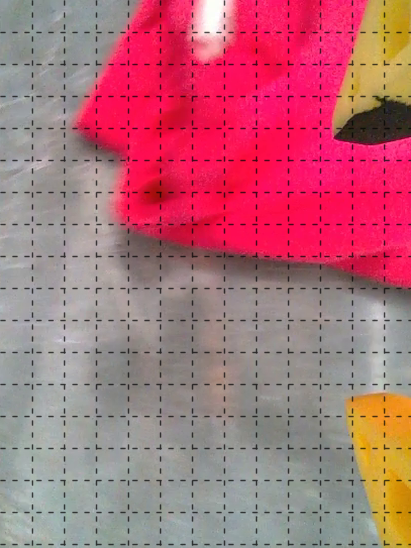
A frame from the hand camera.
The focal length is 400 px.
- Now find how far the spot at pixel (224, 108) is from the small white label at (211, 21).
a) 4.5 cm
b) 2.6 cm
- a)
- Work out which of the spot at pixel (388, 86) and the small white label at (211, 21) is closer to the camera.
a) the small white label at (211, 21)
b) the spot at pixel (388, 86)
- b)
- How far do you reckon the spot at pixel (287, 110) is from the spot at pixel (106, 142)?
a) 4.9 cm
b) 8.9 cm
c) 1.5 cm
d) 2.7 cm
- b)
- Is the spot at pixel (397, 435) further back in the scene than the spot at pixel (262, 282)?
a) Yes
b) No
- b)
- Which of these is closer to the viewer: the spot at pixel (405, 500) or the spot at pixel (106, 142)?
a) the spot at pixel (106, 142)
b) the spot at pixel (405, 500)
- b)
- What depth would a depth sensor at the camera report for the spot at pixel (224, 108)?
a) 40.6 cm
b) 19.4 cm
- b)
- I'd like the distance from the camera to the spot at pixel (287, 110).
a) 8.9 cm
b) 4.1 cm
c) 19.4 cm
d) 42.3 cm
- c)
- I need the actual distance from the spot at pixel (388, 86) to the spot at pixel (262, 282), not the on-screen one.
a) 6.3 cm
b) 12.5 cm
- b)
